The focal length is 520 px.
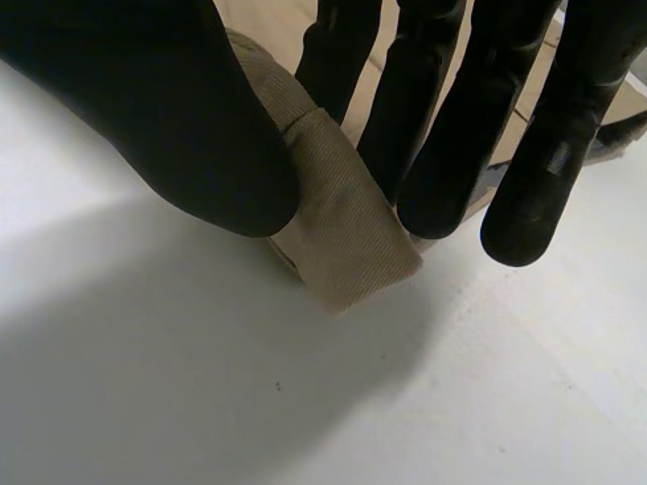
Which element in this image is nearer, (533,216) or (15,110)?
(533,216)

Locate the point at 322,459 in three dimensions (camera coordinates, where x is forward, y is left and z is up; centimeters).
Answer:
(12.9, 0.0, -5.4)

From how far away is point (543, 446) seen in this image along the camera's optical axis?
0.531ft

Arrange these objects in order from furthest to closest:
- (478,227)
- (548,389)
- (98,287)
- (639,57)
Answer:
(639,57) → (478,227) → (548,389) → (98,287)

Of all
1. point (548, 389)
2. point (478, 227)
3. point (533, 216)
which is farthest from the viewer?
point (478, 227)

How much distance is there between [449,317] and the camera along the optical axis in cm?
18.1

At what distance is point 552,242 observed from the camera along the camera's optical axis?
246 millimetres

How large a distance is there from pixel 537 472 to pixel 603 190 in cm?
22.4

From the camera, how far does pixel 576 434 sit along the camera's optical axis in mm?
172

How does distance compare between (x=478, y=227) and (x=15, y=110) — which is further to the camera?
(x=478, y=227)

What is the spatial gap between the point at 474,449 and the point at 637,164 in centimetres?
32.8

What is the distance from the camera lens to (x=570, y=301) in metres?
0.221

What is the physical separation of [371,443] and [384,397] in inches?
0.59

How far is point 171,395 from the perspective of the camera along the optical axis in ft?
0.407

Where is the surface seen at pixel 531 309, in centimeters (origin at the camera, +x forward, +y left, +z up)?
(20.4, -8.4, -2.7)

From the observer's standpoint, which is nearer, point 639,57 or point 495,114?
point 495,114

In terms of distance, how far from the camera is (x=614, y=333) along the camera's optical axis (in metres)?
0.221

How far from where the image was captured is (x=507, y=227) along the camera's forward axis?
110mm

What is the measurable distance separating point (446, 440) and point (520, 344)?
59 millimetres

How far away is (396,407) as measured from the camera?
0.148m

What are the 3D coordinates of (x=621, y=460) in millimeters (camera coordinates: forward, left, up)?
(174, -104, -76)
